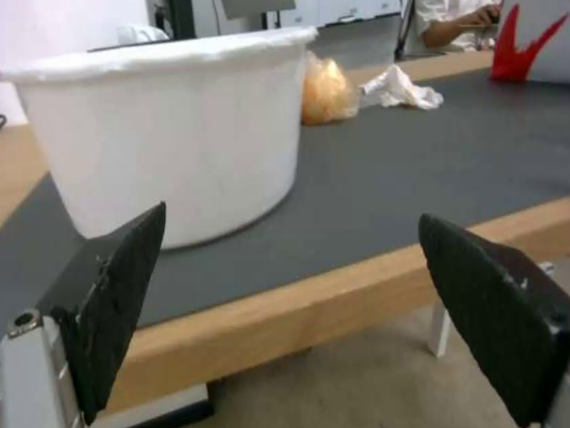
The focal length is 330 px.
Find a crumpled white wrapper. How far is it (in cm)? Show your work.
Pixel: (401, 89)
Edge pixels: (401, 70), (401, 105)
Apparent size = 105 - 70 = 35 px
Actual size: about 5.1 cm
Distance from the camera = focal length * actual size / apparent size = 330 * 5.1 / 35 = 48.1 cm
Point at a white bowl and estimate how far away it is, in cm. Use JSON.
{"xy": [163, 134], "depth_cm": 18.4}
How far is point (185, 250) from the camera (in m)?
0.23
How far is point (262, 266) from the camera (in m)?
0.21
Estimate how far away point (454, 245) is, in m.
0.10
